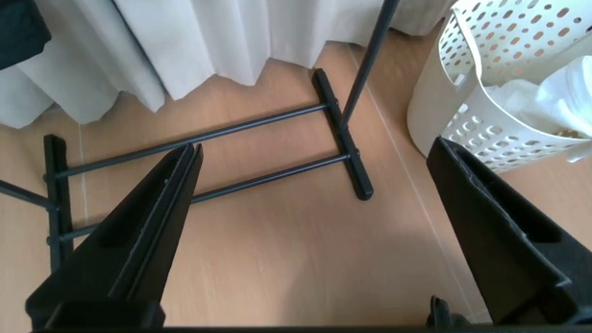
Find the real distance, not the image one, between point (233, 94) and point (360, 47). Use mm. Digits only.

437

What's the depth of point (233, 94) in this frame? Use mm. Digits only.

926

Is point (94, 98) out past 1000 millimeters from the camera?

nope

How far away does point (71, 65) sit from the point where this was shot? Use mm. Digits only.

689

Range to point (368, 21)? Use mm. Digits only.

892

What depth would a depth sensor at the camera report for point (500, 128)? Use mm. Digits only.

590

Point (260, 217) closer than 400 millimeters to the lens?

nope

